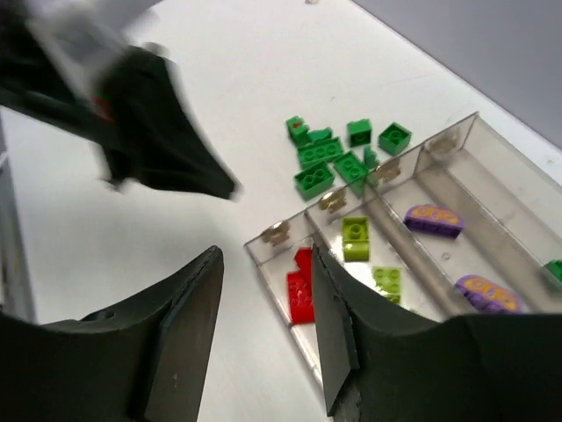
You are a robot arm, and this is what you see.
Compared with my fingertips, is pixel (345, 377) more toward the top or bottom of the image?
Pixel (345, 377) is closer to the bottom edge than the fingertips.
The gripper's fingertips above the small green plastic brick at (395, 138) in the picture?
No.
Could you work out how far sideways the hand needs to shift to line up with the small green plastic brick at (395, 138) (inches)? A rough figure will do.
The left/right gap between the gripper fingers and the small green plastic brick at (395, 138) measures 6 inches to the right.
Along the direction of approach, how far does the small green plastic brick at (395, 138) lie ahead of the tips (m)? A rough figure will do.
Along the gripper's pointing direction, the small green plastic brick at (395, 138) lies ahead of the fingertips by 0.29 metres.
